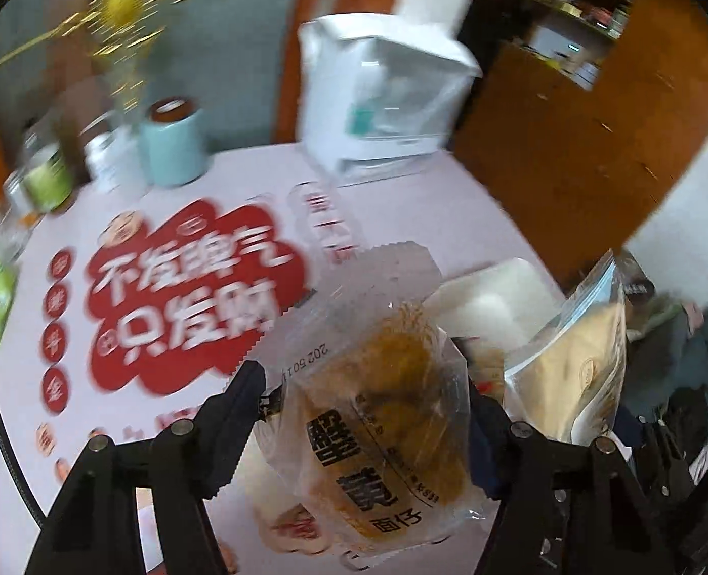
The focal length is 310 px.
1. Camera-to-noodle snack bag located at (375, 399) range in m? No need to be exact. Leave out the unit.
0.09
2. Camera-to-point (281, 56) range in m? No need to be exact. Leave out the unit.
0.47
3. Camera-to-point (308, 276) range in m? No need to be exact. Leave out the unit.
0.44
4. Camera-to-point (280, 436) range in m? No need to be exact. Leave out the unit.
0.10
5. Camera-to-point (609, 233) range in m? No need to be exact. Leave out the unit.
1.32
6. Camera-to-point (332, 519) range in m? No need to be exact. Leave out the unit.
0.09
